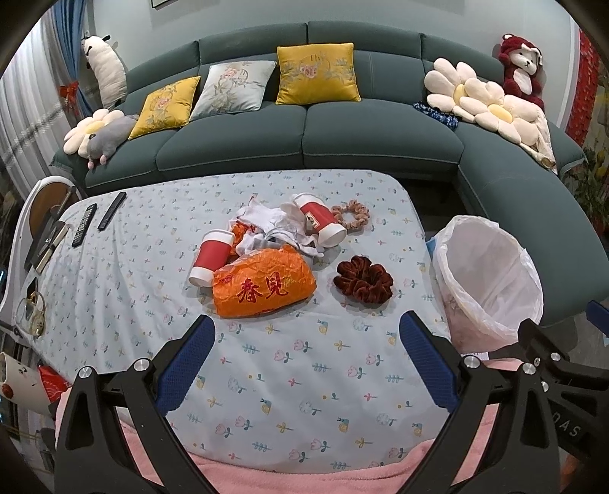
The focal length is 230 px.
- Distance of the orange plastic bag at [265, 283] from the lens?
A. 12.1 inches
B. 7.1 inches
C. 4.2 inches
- A.
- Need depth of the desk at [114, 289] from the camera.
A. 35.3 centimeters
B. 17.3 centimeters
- A.
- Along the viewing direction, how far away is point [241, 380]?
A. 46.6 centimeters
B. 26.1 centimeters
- B.
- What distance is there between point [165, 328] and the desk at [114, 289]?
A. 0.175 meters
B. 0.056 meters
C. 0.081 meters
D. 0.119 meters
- A.
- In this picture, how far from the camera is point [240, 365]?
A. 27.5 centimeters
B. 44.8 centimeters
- A.
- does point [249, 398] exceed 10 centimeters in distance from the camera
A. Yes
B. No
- A.
